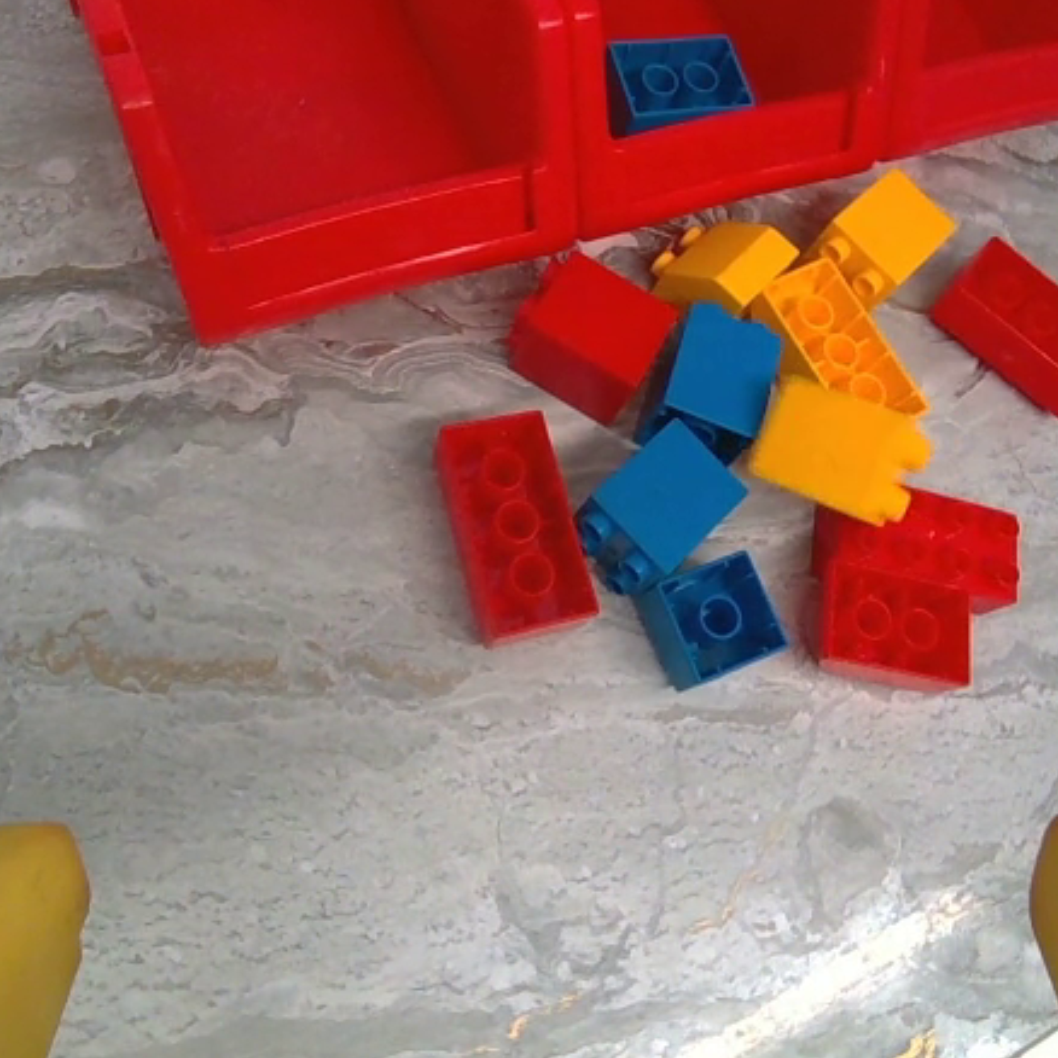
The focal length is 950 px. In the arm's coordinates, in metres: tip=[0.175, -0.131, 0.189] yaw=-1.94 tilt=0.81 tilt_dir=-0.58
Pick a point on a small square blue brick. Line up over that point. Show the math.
Small square blue brick: pixel (708, 619)
Spot straight below the gripper: (413, 858)
Gap right in the image ≈ 0.084 m
Gap up in the image ≈ 0.068 m
Image right, in the arm's axes = (cos(yaw), sin(yaw)) = (cos(-1.94), sin(-1.94)) = (-0.361, -0.933)
Image up, in the arm's axes = (-sin(yaw), cos(yaw)) = (0.933, -0.361)
Move = gap right × image right + gap up × image up = 0.084 × (-0.361, -0.933) + 0.068 × (0.933, -0.361) = (0.033, -0.103) m
Goal = tip + move = (0.175, -0.131) + (0.033, -0.103) = (0.208, -0.234) m
Distance to move = √(0.033² + (-0.103)²) = 0.108 m
Lined up to begin with (within 0.02 m)? 0.108 ≥ 0.02, so no
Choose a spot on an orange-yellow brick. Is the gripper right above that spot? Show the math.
Orange-yellow brick: pixel (844, 450)
Spot straight below the gripper: (413, 858)
Gap right in the image ≈ 0.115 m
Gap up in the image ≈ 0.112 m
Image right, in the arm's axes = (cos(yaw), sin(yaw)) = (cos(-1.94), sin(-1.94)) = (-0.361, -0.933)
Image up, in the arm's axes = (-sin(yaw), cos(yaw)) = (0.933, -0.361)
Move = gap right × image right + gap up × image up = 0.115 × (-0.361, -0.933) + 0.112 × (0.933, -0.361) = (0.063, -0.148) m
Goal = tip + move = (0.175, -0.131) + (0.063, -0.148) = (0.238, -0.279) m
Distance to move = √(0.063² + (-0.148)²) = 0.161 m
Lined up (within 0.02 m)? 0.161 ≥ 0.02, so no
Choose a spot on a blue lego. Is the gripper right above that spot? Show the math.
Blue lego: pixel (718, 378)
Spot straight below the gripper: (413, 858)
Gap right in the image ≈ 0.084 m
Gap up in the image ≈ 0.140 m
Image right, in the arm's axes = (cos(yaw), sin(yaw)) = (cos(-1.94), sin(-1.94)) = (-0.361, -0.933)
Image up, in the arm's axes = (-sin(yaw), cos(yaw)) = (0.933, -0.361)
Move = gap right × image right + gap up × image up = 0.084 × (-0.361, -0.933) + 0.140 × (0.933, -0.361) = (0.100, -0.129) m
Goal = tip + move = (0.175, -0.131) + (0.100, -0.129) = (0.275, -0.260) m
Distance to move = √(0.100² + (-0.129)²) = 0.163 m
Lined up (within 0.02 m)? 0.163 ≥ 0.02, so no
